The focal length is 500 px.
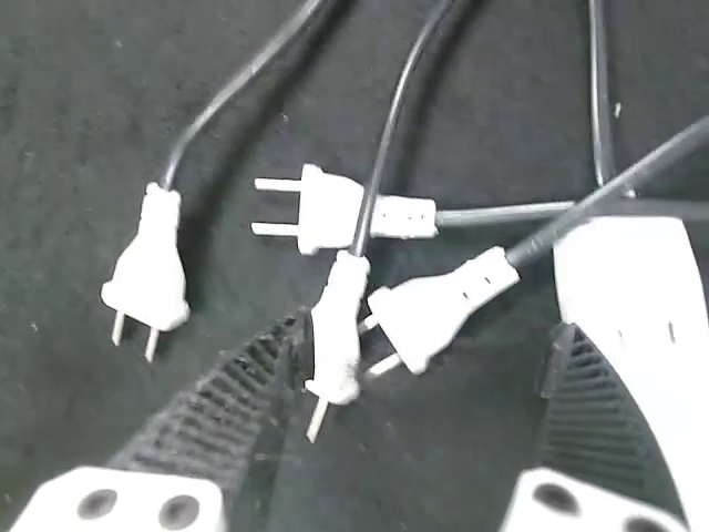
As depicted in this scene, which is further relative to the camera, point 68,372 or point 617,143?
point 68,372

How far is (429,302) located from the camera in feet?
0.449

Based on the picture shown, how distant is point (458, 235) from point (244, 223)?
0.064 m

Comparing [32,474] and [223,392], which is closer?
[223,392]

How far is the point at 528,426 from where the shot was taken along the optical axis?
5.81 inches

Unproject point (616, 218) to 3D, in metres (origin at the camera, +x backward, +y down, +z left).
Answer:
(-0.127, -0.010, -0.067)

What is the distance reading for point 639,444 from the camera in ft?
0.281

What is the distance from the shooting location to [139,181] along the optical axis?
6.27 inches

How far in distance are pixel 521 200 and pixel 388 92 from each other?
1.94 inches

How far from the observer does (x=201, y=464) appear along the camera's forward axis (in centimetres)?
8.3

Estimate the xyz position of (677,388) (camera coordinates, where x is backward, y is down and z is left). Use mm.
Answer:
(-123, 31, -81)

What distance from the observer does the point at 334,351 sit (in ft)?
0.462

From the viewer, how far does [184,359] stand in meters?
0.160

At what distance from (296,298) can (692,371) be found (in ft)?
0.348

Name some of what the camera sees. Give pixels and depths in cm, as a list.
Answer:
- slanted plug [427,311]: 13.7 cm
- outer plug [147,272]: 14.8 cm
- crosswise plug [316,210]: 14.2 cm

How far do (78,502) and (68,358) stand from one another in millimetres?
108

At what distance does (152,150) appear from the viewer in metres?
0.158

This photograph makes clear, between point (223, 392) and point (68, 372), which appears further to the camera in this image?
point (68, 372)
